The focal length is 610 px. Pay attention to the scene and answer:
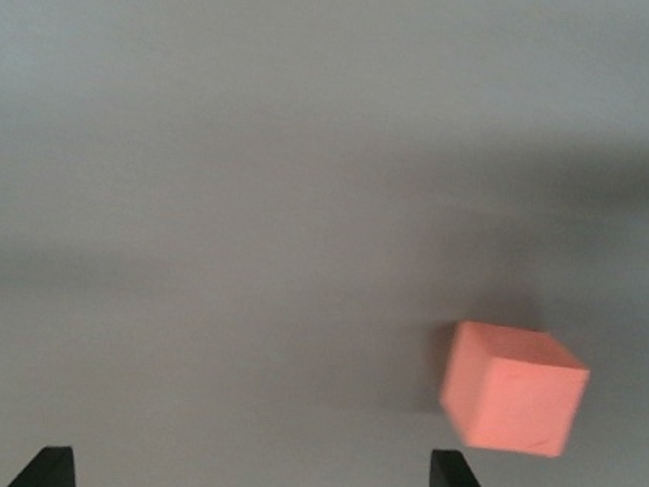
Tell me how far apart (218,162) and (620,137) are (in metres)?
0.26

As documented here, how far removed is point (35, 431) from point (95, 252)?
0.14 m

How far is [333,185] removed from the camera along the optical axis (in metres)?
0.39

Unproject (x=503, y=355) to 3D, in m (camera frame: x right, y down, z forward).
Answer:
(0.109, 0.068, 0.372)

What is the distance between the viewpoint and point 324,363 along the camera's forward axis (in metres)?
0.42

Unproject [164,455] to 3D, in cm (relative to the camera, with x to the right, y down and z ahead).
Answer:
(-11.6, 15.4, 42.8)

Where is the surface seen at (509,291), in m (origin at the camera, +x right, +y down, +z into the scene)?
(0.126, 0.033, 0.419)

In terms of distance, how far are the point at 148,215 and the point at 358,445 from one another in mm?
222

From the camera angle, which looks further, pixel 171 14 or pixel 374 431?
pixel 374 431

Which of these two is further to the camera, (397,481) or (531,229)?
(397,481)

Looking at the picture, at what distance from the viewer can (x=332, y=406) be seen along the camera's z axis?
429 mm

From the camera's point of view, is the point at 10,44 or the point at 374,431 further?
the point at 374,431

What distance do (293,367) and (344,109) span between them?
7.02 inches

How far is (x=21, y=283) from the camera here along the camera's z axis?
390 millimetres

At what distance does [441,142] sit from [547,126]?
2.68 inches

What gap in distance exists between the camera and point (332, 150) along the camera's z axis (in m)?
0.39

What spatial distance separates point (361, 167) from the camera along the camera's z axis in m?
0.39

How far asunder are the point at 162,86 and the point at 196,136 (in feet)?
0.12

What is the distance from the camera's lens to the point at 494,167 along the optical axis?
15.60 inches

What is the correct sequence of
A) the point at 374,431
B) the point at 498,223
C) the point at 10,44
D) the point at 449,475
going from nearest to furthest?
the point at 449,475
the point at 10,44
the point at 498,223
the point at 374,431

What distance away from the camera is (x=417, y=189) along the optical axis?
0.40 metres

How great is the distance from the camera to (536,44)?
38.0cm

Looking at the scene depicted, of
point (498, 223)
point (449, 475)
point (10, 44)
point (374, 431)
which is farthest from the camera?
point (374, 431)
